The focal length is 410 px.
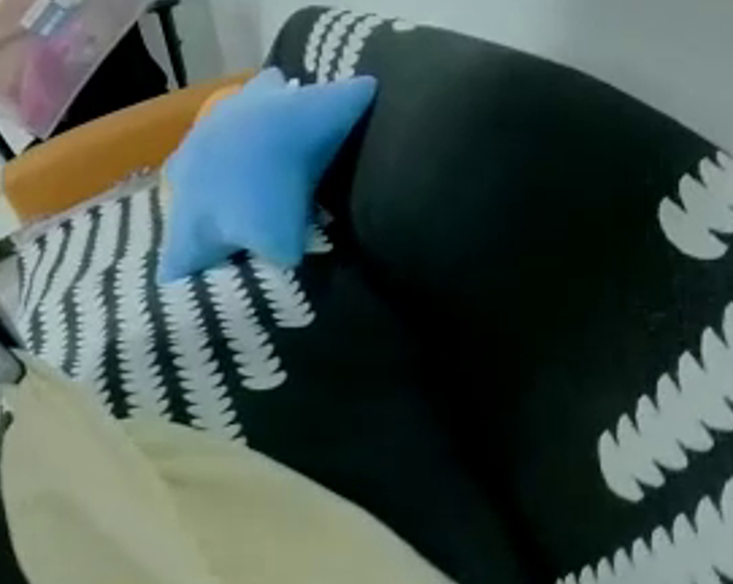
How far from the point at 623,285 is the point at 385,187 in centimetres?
28.4

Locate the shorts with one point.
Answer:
(171, 525)

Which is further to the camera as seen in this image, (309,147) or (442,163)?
(309,147)

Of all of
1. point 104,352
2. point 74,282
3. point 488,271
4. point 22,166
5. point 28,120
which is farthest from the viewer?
point 28,120

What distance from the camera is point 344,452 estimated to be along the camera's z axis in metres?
0.35

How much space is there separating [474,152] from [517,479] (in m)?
0.27

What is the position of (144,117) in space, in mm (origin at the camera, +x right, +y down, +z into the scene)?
(-394, -358, 734)

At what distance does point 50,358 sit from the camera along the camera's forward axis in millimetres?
445

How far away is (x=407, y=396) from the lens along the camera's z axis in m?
0.40

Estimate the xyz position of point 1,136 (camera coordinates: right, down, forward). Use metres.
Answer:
(-0.978, -0.541, 0.937)

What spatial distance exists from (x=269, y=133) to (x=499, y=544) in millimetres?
484

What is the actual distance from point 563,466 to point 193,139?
54.6cm

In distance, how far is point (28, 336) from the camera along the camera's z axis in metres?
0.48

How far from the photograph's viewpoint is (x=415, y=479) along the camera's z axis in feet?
1.10

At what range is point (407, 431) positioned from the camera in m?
0.37

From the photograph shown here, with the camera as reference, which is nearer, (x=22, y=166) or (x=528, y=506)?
(x=528, y=506)

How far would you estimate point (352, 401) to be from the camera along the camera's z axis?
39.5 cm

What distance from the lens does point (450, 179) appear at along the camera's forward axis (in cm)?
38.6
